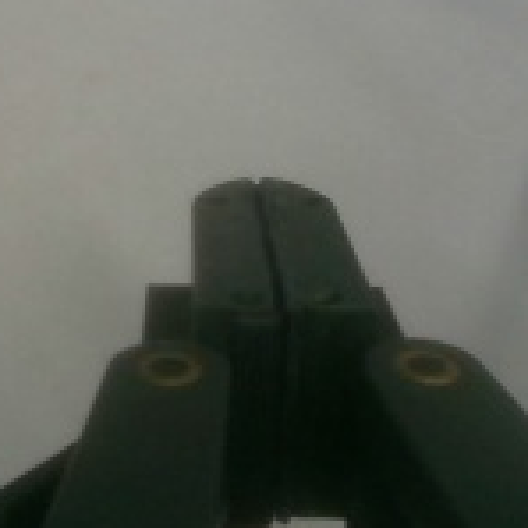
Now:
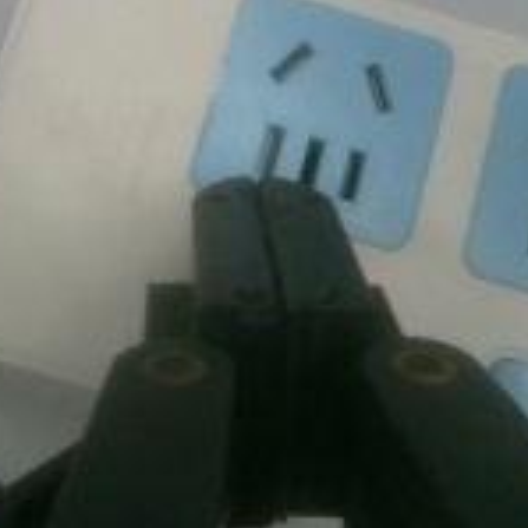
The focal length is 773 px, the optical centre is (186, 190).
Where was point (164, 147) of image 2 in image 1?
out of view
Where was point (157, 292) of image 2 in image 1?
on the gripper
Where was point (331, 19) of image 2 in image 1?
out of view
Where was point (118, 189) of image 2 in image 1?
out of view
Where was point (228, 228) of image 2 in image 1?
on the gripper
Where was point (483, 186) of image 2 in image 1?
out of view
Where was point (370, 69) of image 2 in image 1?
out of view
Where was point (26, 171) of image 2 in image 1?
out of view
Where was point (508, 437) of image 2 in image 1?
on the gripper
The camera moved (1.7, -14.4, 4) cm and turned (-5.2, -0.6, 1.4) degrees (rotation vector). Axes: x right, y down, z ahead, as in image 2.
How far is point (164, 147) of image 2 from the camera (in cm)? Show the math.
Same point in image 1: out of view, so can't triangulate
Depth by eye ≈ 11.7 cm
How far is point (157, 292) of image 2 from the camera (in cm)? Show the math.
Same point in image 1: it moves with the camera, so can't triangulate
Depth by eye ≈ 8.7 cm
